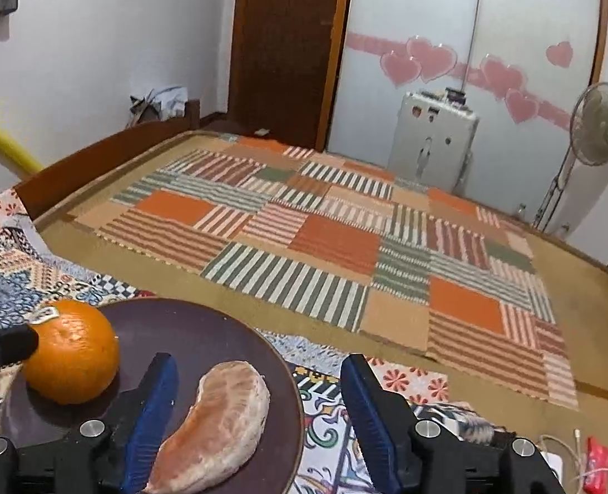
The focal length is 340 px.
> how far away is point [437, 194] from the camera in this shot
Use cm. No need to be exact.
About 113 centimetres.
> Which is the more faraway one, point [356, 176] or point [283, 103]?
Point [283, 103].
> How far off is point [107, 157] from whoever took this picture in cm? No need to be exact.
About 86 centimetres.
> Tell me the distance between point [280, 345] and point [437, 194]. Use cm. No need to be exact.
About 88 centimetres.
